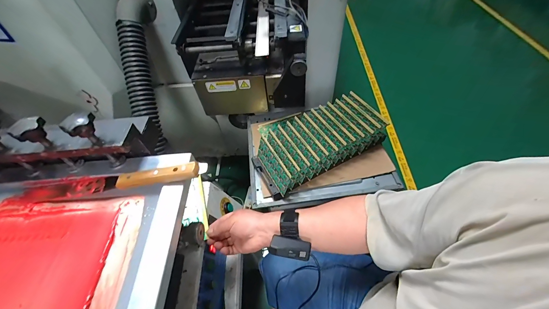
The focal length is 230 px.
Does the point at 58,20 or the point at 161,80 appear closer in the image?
the point at 58,20

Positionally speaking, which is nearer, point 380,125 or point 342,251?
point 342,251

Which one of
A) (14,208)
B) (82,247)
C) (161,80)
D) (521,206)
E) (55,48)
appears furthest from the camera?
(161,80)

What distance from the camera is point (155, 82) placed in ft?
3.377

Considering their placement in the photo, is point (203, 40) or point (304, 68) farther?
point (203, 40)

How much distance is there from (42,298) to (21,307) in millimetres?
23

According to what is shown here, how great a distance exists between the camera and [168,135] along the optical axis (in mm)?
1241

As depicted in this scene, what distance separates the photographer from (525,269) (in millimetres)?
180

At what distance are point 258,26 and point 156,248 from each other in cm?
71.9

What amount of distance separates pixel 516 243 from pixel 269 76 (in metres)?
0.699

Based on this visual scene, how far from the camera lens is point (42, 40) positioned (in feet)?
2.012

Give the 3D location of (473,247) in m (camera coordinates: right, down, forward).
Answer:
(0.184, 0.086, 0.216)

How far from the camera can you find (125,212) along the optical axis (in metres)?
0.316

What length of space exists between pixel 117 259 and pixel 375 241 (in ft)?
1.222

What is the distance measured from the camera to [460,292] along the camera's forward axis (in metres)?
0.219

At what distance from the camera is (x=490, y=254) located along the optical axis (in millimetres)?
202

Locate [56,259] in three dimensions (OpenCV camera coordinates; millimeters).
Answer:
(-267, 128, 286)

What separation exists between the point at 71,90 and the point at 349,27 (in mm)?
2390

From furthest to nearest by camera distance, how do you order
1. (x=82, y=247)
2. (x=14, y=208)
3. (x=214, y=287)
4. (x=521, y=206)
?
1. (x=214, y=287)
2. (x=14, y=208)
3. (x=82, y=247)
4. (x=521, y=206)

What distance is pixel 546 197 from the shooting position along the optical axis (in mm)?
182

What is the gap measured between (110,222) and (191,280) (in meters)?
0.221

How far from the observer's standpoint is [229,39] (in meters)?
0.604

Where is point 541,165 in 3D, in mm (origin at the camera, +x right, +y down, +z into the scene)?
(227, 9, 199)
